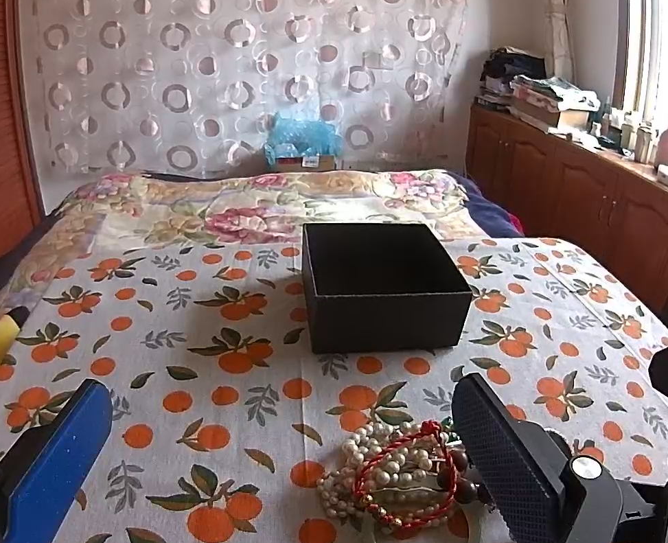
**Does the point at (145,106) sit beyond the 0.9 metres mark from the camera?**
Yes.

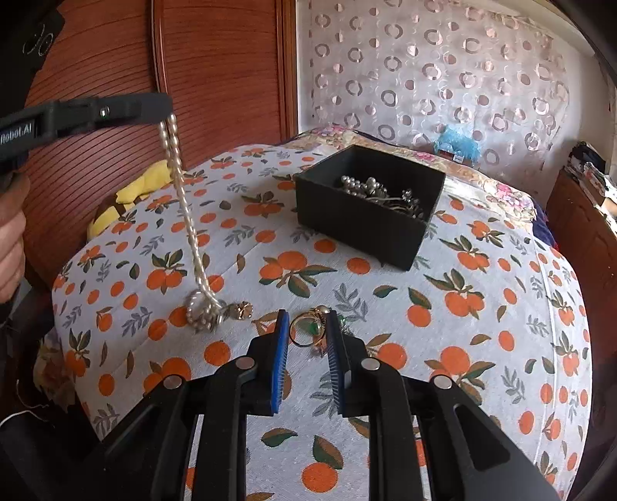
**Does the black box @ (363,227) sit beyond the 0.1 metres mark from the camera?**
Yes.

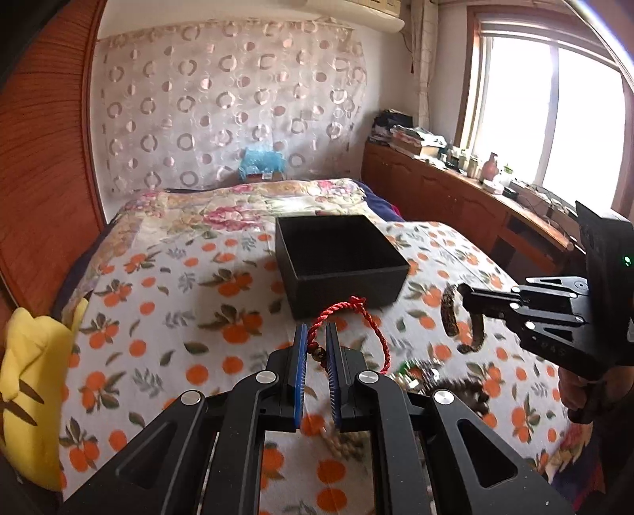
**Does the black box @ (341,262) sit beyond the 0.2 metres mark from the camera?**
Yes.

